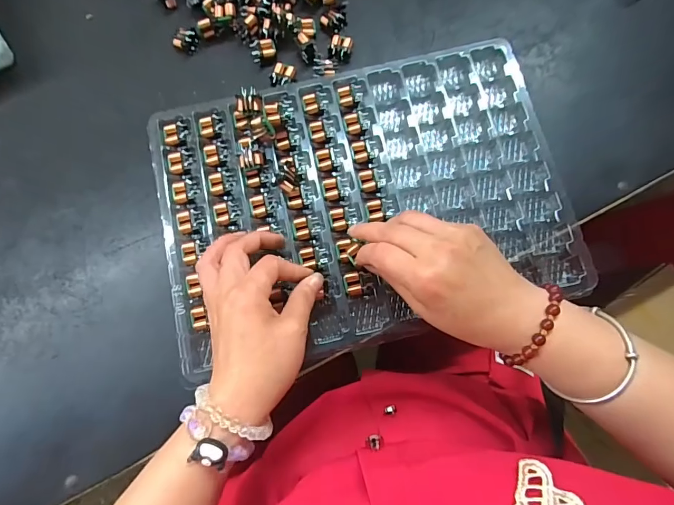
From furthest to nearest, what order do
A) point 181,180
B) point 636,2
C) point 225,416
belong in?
1. point 636,2
2. point 181,180
3. point 225,416

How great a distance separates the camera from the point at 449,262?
0.240m

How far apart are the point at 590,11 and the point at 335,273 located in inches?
14.49

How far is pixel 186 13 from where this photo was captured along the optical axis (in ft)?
1.292

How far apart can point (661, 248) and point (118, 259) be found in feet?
3.063

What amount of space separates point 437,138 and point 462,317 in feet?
0.604

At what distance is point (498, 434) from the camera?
11.80 inches

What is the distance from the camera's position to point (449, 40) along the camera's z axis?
15.13 inches

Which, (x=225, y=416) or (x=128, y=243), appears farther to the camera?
(x=128, y=243)

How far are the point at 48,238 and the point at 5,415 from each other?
0.492 feet

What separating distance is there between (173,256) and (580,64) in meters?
0.415

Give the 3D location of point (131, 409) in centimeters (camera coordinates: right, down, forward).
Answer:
(-16.2, 12.4, 30.9)

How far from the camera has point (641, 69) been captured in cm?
37.8

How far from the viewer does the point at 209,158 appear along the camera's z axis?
0.346 meters

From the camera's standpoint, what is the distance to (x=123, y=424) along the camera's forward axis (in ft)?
1.010

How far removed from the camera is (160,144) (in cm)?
35.0

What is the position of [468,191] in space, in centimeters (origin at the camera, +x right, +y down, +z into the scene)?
(11.6, -5.4, 34.5)

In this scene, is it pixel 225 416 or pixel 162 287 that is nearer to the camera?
pixel 225 416

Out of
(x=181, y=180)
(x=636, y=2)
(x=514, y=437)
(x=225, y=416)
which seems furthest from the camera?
(x=636, y=2)

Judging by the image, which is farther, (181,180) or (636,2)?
(636,2)

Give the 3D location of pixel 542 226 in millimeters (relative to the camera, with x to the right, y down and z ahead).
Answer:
(175, -22, 334)

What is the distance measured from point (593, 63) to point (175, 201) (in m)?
0.411

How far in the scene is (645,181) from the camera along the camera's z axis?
1.135 feet
